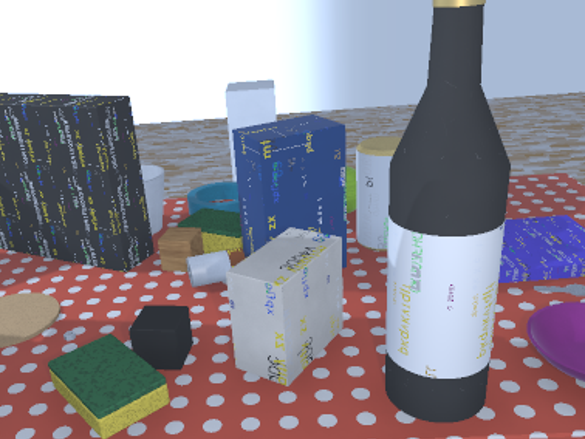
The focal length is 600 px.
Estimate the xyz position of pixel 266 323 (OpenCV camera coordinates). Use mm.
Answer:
(-21, 83, 473)

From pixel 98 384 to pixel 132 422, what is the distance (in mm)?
41

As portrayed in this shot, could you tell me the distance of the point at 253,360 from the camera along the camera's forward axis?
49.7 centimetres

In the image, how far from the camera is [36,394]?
487mm

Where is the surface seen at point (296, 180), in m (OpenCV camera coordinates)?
(0.003, -0.039, 0.609)

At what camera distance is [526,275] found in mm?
630

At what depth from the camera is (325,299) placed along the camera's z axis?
1.707 feet

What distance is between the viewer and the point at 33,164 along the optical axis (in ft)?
2.250

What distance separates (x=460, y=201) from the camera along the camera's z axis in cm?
37.6

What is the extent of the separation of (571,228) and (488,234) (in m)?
0.378

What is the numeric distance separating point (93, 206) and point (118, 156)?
0.066m

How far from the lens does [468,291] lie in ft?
1.317

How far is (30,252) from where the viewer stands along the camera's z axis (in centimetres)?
74.9
